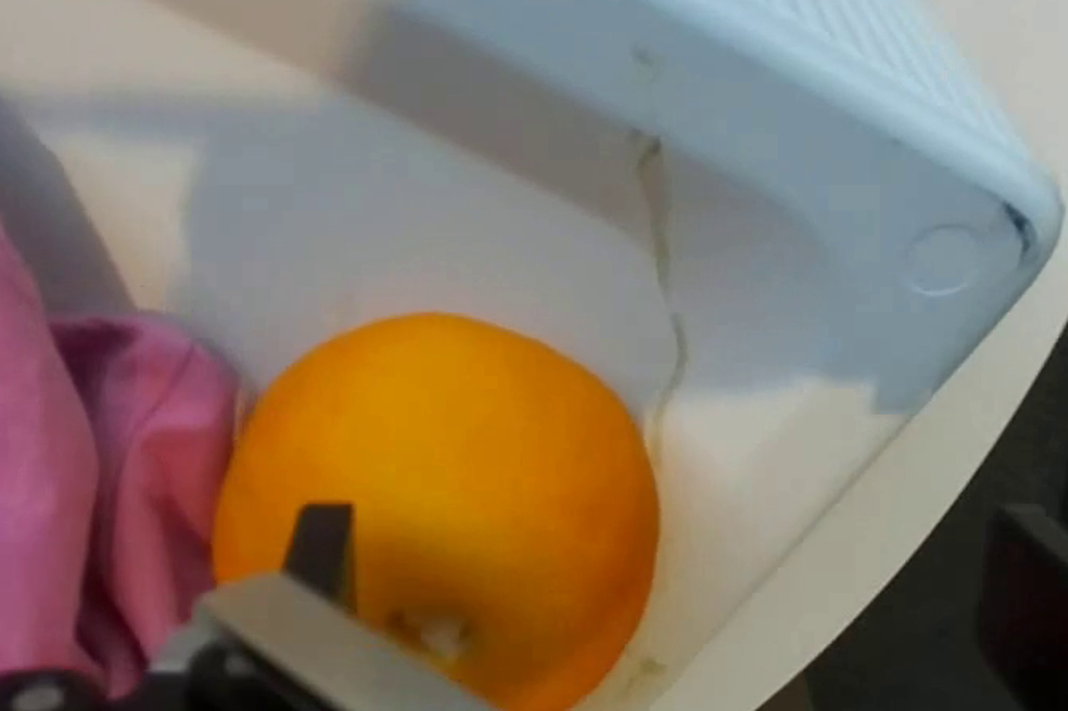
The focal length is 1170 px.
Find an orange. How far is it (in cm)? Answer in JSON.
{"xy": [448, 490], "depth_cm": 19.0}
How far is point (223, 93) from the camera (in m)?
0.19
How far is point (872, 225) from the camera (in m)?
0.19
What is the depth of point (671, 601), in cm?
24.2
